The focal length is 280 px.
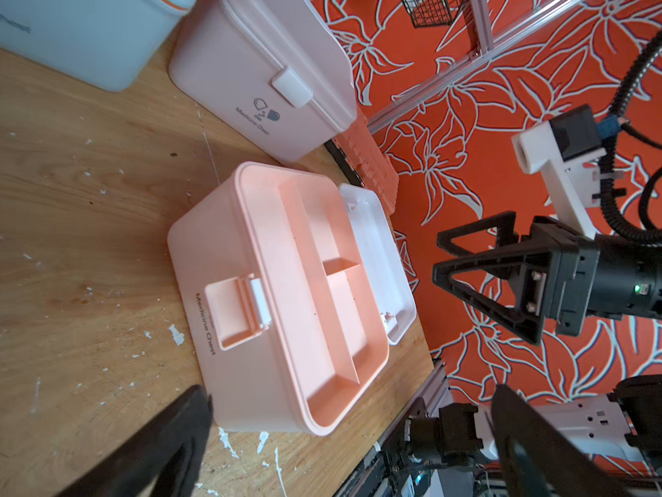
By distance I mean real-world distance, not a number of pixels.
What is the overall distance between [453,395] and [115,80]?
0.927m

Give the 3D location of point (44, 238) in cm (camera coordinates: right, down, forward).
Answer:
(-22.1, -0.7, 23.3)

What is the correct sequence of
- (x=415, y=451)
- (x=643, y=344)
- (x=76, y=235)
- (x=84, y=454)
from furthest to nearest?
(x=643, y=344), (x=415, y=451), (x=76, y=235), (x=84, y=454)

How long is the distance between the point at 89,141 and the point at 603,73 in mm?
940

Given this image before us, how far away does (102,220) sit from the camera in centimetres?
26.5

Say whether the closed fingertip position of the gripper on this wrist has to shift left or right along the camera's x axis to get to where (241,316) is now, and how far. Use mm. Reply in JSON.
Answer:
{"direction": "left", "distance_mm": 74}

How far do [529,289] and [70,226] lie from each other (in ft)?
1.205

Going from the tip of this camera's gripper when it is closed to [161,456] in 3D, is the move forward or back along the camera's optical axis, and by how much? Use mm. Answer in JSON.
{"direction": "back", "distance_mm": 19}

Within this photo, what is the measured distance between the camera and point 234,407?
26.5 cm

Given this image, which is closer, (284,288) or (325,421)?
(325,421)

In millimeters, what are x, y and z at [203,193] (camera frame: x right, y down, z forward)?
(-155, -64, 355)

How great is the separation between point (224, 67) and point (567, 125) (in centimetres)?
35.8

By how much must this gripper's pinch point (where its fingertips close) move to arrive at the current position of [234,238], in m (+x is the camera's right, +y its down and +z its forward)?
(-0.086, -0.056, 0.139)

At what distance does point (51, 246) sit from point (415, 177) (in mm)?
806

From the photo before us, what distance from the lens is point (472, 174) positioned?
29.36 inches

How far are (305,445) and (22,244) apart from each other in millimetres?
335

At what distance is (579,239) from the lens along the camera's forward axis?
185 mm

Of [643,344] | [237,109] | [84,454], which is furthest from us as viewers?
[643,344]

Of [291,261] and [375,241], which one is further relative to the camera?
[375,241]

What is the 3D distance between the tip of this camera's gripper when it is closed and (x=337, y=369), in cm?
20.2

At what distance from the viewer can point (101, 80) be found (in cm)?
28.7

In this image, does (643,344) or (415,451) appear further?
(643,344)

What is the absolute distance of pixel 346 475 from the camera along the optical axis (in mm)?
394

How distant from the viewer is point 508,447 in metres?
0.082

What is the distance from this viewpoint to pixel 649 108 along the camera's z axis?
1.743 feet

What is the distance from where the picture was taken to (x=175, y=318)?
288mm

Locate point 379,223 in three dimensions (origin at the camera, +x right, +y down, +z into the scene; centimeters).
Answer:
(8.8, -4.2, 48.6)
